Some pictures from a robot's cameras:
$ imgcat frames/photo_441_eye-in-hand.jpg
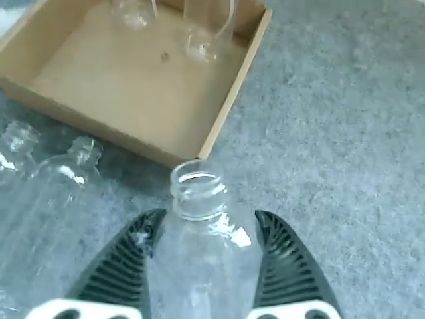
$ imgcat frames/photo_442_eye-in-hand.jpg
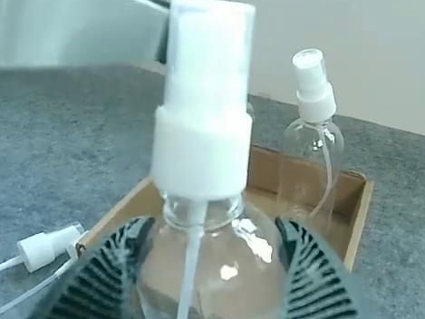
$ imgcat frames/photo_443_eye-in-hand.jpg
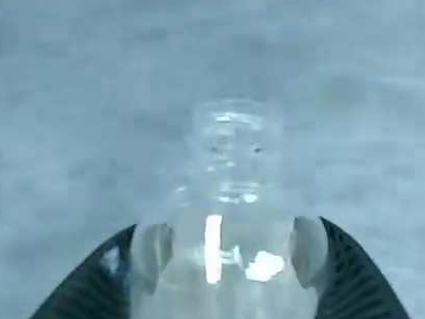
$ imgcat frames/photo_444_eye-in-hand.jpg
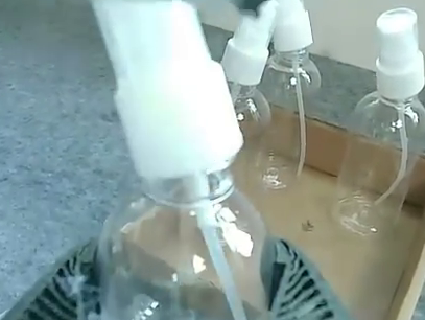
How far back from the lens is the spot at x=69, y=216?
31.6 centimeters
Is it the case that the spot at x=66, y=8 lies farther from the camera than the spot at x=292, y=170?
yes
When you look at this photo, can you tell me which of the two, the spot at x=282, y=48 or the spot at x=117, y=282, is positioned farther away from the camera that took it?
the spot at x=282, y=48
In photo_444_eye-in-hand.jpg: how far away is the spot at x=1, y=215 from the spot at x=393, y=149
25.3 centimeters
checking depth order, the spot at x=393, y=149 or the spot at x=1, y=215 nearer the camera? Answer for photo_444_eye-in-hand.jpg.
the spot at x=393, y=149
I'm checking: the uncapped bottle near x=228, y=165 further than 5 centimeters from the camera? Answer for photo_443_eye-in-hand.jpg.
yes
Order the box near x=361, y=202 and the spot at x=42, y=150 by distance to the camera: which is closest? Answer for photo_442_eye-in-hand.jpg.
the box near x=361, y=202
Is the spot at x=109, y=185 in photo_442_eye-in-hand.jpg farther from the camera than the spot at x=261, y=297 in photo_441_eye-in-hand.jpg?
yes
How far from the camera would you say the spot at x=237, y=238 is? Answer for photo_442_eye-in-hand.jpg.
10.2 centimeters
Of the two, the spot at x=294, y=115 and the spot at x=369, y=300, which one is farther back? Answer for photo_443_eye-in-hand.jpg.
the spot at x=294, y=115
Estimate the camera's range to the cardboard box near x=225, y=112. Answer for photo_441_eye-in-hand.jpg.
20.1 centimeters
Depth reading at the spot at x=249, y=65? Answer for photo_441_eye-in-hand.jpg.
22.0 centimeters
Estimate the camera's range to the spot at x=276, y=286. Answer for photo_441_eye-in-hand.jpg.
8.5 centimeters
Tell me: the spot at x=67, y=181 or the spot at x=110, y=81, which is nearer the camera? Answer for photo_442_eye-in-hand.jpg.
the spot at x=67, y=181
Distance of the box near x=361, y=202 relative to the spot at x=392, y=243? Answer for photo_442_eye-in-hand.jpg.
5.3 centimeters
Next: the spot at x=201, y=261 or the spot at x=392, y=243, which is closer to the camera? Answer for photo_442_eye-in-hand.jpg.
the spot at x=201, y=261
